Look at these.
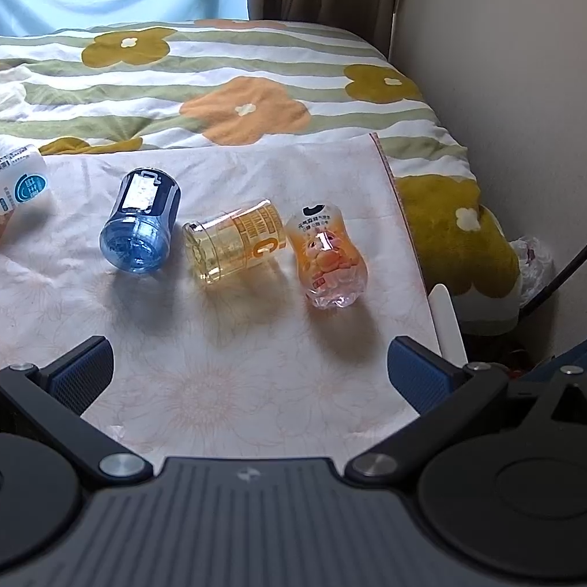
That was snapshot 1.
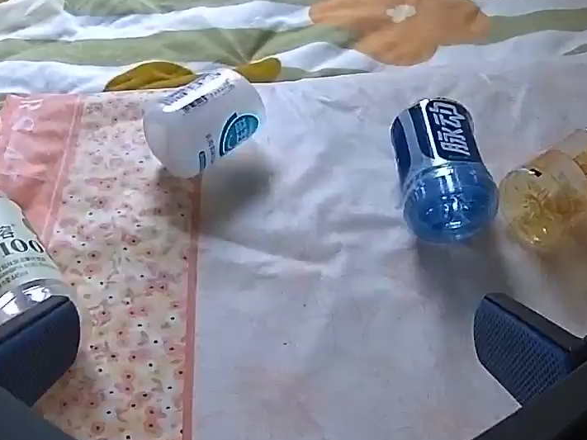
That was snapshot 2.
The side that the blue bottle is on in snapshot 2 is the right.
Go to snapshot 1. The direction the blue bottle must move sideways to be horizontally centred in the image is right.
